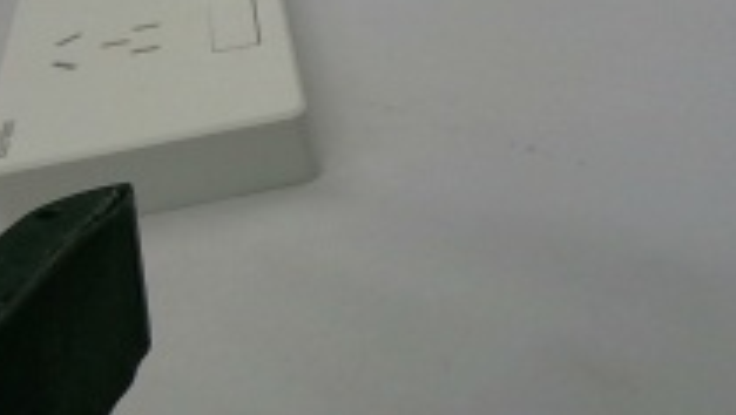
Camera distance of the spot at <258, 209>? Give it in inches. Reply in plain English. In this image, the depth of the spot at <258, 209> is roughly 8.2 in.
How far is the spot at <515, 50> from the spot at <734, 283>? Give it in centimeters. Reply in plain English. Going straight from the spot at <515, 50> to the spot at <734, 283> covers 10.7 cm.
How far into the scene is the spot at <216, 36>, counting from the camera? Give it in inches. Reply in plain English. In this image, the depth of the spot at <216, 36> is roughly 8.9 in.
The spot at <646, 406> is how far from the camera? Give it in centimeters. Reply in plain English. Seen from the camera, the spot at <646, 406> lies at a depth of 15.7 cm.
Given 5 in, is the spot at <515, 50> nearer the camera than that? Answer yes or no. No
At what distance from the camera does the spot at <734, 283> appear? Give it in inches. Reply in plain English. From the lens, the spot at <734, 283> is about 6.9 in away.
